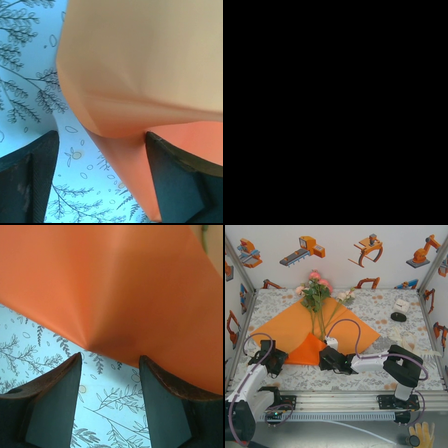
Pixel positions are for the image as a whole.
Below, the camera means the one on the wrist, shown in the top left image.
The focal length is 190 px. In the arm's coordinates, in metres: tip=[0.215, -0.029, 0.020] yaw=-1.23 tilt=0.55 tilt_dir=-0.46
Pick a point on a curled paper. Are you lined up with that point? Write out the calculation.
Curled paper: pixel (160, 65)
Where the gripper would land: (94, 126)
Gap right in the picture ≈ 0.055 m
Gap up in the picture ≈ 0.045 m
Picture right, in the arm's axes = (cos(yaw), sin(yaw)) = (cos(-1.23), sin(-1.23)) = (0.334, -0.942)
Picture up, in the arm's axes = (-sin(yaw), cos(yaw)) = (0.942, 0.334)
Move = gap right × picture right + gap up × picture up = 0.055 × (0.334, -0.942) + 0.045 × (0.942, 0.334) = (0.061, -0.037) m
Goal = tip + move = (0.215, -0.029) + (0.061, -0.037) = (0.276, -0.066) m
Distance to move = √(0.061² + (-0.037)²) = 0.071 m
Lined up (within 0.02 m)? 0.071 ≥ 0.02, so no
